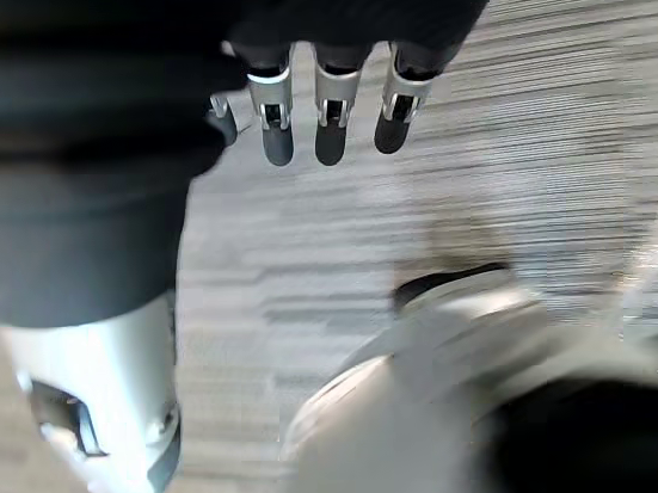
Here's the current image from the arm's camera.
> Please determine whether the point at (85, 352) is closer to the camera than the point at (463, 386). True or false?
true
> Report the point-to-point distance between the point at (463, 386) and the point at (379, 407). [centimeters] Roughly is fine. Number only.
4
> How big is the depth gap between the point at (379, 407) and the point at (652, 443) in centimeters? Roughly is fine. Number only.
7
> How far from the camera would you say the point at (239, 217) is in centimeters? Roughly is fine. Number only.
61
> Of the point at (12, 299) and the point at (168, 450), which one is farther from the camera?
point at (168, 450)
